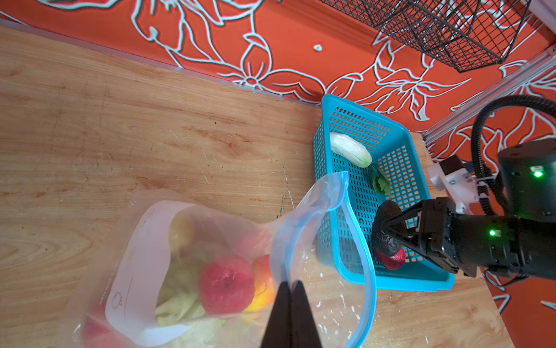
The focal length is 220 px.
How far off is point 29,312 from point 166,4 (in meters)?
0.46

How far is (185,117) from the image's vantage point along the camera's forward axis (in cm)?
43.8

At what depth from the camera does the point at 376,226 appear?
365 mm

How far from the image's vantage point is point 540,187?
7.15 inches

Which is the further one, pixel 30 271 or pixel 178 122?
pixel 178 122

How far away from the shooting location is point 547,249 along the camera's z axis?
19.4 centimetres

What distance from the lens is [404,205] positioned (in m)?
0.49

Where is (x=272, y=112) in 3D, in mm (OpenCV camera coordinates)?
(-10, -141, 533)

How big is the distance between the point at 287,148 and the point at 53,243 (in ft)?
1.29

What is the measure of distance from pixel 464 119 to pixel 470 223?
0.65 metres

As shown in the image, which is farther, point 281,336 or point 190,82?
point 190,82

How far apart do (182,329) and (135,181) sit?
21.3 centimetres

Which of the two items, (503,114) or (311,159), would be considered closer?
(311,159)

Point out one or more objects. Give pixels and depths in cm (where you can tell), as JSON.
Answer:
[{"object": "zip-top bag", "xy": [181, 250]}, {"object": "white radish", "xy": [350, 149], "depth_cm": 52.2}, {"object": "light-blue zipper", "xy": [371, 284]}]

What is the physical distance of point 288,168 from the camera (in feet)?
1.58

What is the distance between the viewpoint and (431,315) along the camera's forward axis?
46.1cm

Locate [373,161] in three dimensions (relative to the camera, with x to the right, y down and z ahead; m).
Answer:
(0.268, -0.034, 0.599)

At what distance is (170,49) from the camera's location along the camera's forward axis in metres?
0.47
